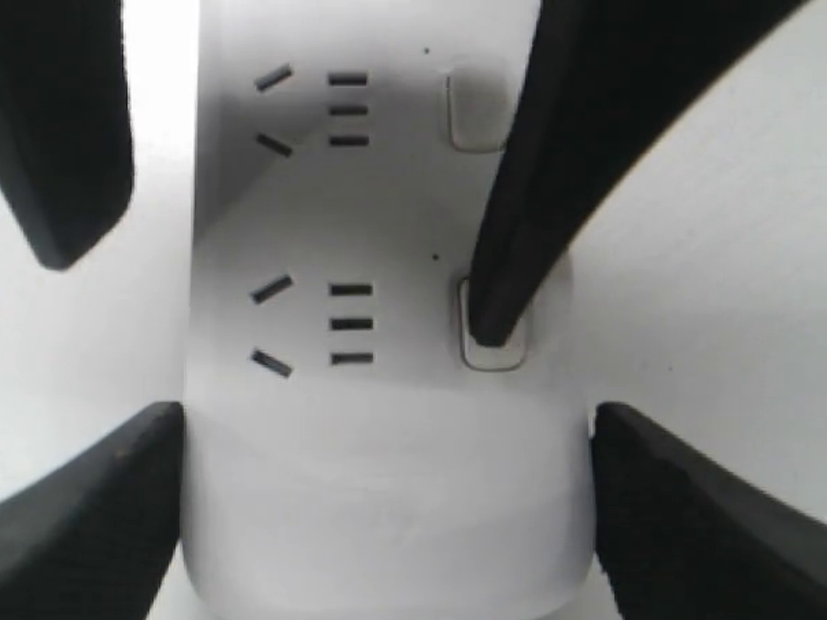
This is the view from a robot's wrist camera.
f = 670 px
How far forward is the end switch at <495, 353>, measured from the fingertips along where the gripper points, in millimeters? 7
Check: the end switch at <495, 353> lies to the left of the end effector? No
